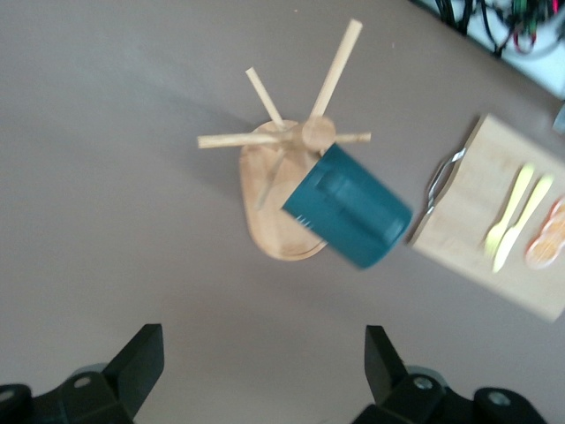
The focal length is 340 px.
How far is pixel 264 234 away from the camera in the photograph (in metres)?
0.537

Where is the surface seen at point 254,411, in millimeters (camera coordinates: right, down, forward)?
(-54, 344, 599)

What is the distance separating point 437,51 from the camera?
527mm

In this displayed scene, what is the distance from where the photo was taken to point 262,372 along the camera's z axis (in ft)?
1.929

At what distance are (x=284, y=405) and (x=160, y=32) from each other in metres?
0.631

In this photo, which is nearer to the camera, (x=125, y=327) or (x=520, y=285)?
(x=125, y=327)

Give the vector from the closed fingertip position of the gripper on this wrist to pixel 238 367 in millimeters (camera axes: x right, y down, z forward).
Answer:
(-69, 197, 416)

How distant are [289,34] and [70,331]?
0.566m

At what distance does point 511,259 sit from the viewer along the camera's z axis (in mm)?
590

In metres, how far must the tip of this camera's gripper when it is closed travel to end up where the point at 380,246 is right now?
0.151

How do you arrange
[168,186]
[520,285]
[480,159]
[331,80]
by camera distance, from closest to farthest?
[331,80], [168,186], [480,159], [520,285]

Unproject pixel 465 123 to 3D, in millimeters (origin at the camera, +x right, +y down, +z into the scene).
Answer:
(293, -150, 552)

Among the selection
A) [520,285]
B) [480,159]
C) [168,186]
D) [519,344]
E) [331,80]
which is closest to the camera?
[331,80]

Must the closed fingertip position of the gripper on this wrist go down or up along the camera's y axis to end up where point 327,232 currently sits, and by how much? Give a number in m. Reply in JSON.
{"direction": "up", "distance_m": 0.048}

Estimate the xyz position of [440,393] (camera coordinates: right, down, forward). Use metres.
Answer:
(0.046, 0.052, 0.100)

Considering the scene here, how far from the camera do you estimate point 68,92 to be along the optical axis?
47.5cm

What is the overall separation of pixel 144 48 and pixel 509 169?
0.596m

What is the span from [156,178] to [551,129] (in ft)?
2.128

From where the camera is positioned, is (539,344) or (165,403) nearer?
(165,403)

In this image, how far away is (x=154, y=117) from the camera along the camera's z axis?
495 mm

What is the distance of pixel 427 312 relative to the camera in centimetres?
60.7

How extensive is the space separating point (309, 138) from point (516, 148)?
482mm

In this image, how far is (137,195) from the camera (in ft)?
1.677

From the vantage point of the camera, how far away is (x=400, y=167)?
553 mm

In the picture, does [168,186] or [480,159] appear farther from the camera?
[480,159]

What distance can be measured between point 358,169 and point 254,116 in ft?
0.899

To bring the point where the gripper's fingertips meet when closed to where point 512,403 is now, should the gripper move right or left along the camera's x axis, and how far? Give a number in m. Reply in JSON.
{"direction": "right", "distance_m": 0.072}
